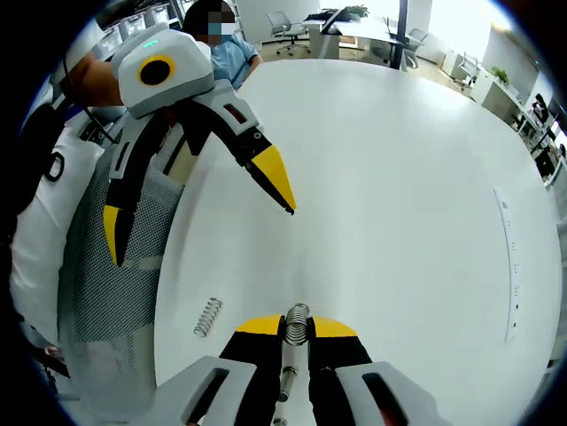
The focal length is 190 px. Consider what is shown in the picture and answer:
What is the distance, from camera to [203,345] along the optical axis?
0.583 ft

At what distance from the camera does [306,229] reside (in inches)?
8.50

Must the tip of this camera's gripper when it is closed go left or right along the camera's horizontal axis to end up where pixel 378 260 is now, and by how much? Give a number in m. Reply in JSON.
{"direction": "right", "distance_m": 0.094}

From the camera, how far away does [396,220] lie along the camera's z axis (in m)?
0.207

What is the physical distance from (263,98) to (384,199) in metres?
0.317

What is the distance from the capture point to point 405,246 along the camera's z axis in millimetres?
194

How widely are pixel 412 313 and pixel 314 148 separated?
0.255 m

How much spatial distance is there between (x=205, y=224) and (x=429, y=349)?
12.99 inches

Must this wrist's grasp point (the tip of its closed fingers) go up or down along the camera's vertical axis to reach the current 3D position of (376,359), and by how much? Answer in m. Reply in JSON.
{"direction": "down", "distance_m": 0.084}

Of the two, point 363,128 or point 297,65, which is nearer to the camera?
point 363,128

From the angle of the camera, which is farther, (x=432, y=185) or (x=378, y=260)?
(x=432, y=185)

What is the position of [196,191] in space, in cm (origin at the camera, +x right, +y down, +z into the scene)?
(-14.4, -5.4, 25.6)

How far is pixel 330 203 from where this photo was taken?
0.224 metres

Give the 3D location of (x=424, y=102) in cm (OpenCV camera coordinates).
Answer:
(32.4, -30.2, 29.3)

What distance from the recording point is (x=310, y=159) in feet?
0.825

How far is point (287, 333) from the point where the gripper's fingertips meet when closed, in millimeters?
29

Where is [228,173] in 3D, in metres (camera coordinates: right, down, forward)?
(-0.093, -0.079, 0.260)

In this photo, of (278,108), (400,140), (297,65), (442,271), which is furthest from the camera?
(297,65)

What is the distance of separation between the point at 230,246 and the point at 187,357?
0.536 feet

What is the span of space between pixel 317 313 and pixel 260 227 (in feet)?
0.389

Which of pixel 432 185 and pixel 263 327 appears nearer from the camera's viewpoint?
pixel 263 327

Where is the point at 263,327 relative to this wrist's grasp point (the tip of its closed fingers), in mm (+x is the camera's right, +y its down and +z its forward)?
(-18, -11, -41)

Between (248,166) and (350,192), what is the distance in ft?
0.467

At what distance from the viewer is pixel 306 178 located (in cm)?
24.0

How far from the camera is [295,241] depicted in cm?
21.2

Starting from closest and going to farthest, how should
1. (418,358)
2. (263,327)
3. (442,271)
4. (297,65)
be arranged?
1. (263,327)
2. (418,358)
3. (442,271)
4. (297,65)

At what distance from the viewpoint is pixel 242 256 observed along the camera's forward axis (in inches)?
8.39
